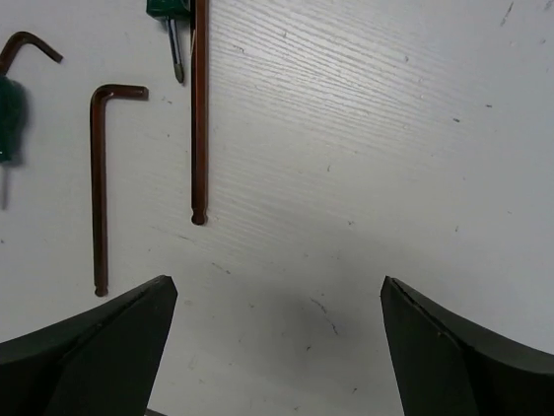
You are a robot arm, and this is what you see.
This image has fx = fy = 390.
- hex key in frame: Y.
